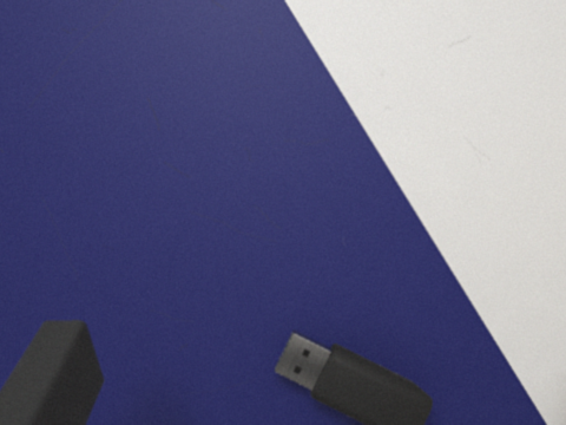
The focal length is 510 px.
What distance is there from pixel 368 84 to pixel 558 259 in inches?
2.91

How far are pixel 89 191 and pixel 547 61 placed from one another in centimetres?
13.8

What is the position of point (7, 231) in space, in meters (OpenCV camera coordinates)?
(-0.081, 0.006, 0.151)

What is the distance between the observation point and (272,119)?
14.7cm

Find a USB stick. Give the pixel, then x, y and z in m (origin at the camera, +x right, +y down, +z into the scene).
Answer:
(353, 383), at (0.019, 0.046, 0.137)

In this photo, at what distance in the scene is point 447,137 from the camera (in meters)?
0.144

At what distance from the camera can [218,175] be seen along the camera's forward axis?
5.82 inches

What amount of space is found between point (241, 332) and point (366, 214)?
0.050m

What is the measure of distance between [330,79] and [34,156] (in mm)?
90

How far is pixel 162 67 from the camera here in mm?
148

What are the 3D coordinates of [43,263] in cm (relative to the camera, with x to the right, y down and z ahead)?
(-7.1, 1.5, 15.1)

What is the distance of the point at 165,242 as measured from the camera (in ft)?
0.488

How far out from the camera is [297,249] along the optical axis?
0.147m

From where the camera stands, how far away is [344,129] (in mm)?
146

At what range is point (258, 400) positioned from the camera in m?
0.148
